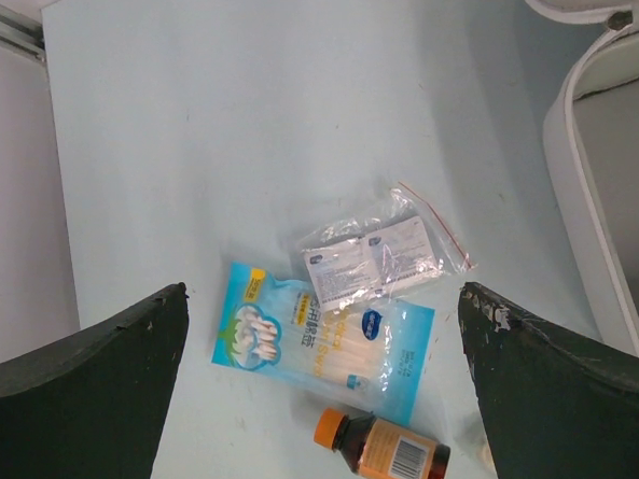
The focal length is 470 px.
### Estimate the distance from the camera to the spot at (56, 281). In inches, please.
20.2 inches

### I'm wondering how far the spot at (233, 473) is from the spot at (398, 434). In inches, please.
6.7 inches

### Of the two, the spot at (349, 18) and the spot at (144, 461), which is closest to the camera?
the spot at (144, 461)

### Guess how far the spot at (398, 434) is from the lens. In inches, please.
13.5 inches

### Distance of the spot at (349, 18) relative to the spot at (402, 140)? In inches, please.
4.6 inches

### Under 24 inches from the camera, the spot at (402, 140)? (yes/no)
yes

